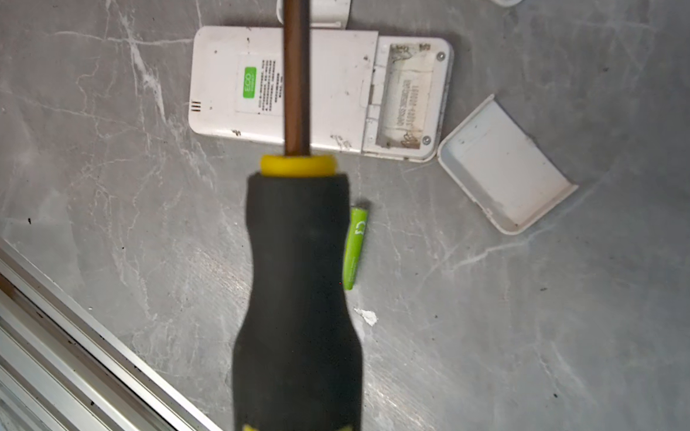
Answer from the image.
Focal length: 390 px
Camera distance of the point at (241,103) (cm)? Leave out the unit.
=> 22
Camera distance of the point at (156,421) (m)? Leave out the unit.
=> 0.26
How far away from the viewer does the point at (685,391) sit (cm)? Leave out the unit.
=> 20
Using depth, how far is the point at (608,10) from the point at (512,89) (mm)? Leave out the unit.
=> 47
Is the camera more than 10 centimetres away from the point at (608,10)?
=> Yes
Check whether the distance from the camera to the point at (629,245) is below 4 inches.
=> No
